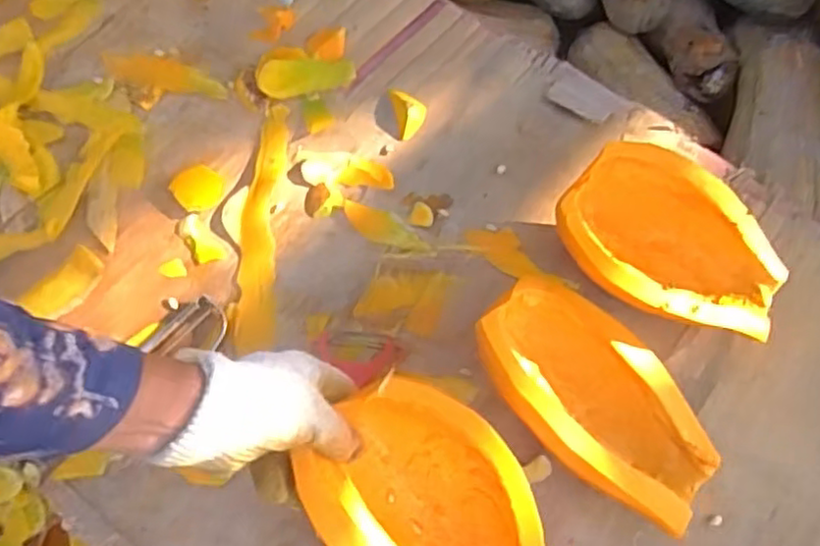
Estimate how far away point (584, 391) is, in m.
0.49
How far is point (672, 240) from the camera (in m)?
0.53
